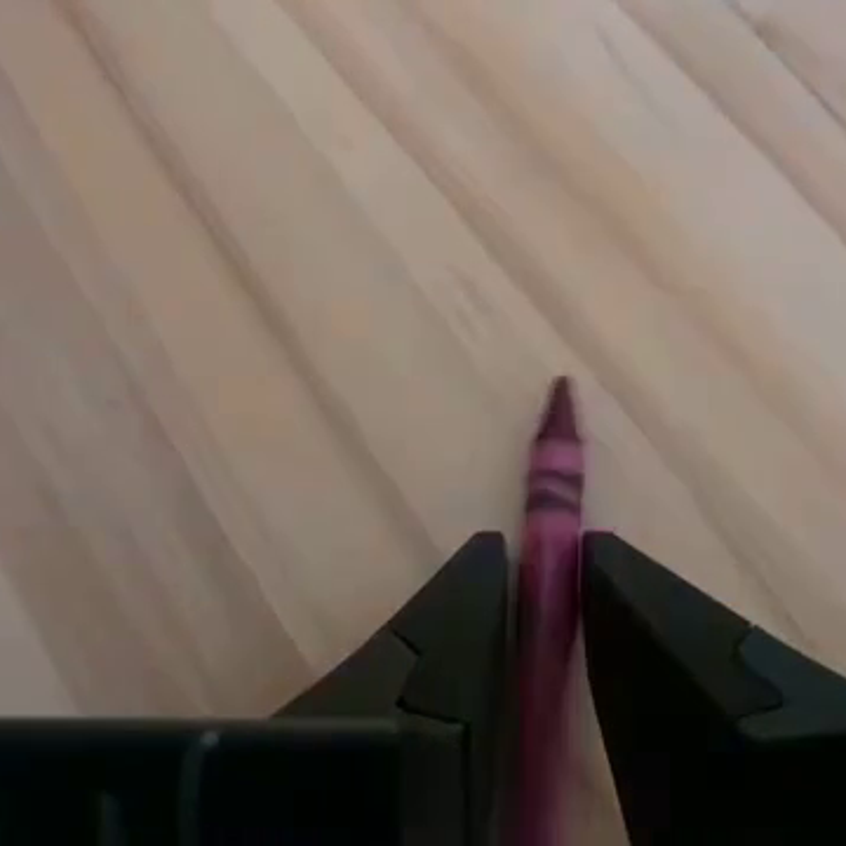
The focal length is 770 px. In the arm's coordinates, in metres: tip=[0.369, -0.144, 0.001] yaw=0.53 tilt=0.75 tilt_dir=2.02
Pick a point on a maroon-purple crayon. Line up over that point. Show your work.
Maroon-purple crayon: pixel (551, 508)
Where the gripper would land: (552, 557)
Error right in the picture ≈ 0.000 m
Error up in the picture ≈ 0.007 m
Picture right, in the arm's axes = (cos(yaw), sin(yaw)) = (cos(0.53), sin(0.53)) = (0.863, 0.506)
Picture up, in the arm's axes = (-sin(yaw), cos(yaw)) = (-0.506, 0.863)
Move = error right × picture right + error up × picture up = 0.000 × (0.863, 0.506) + 0.007 × (-0.506, 0.863) = (-0.004, 0.006) m
Goal = tip + move = (0.369, -0.144) + (-0.004, 0.006) = (0.365, -0.138) m
Distance to move = √((-0.004)² + 0.006²) = 0.007 m
Lined up before moving (within 0.02 m)? 0.007 < 0.02, so yes
